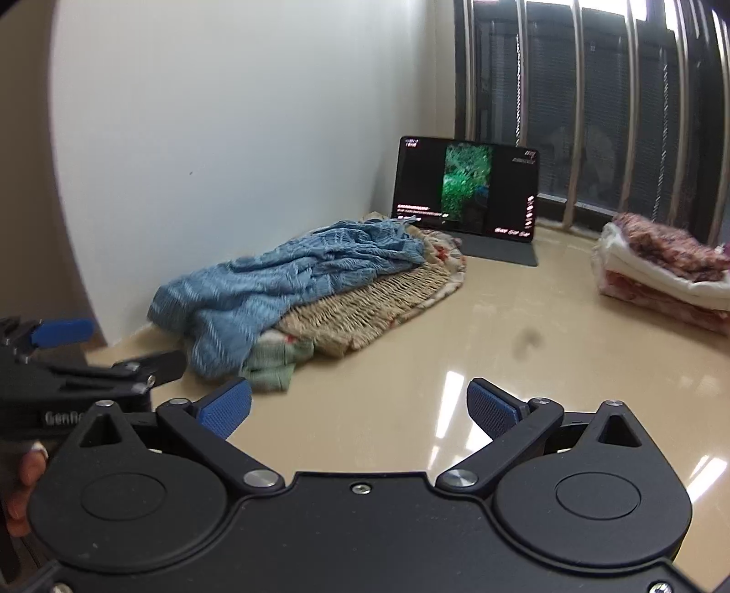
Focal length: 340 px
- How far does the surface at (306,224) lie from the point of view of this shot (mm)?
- 555 millimeters
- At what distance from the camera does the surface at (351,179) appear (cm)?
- 61.7 centimeters
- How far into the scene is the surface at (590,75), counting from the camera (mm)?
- 500 millimeters
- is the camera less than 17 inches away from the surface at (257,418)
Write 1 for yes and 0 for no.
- 1
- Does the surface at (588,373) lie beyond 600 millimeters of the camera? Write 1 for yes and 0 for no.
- 0
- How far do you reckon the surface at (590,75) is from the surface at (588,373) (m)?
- 0.678 meters
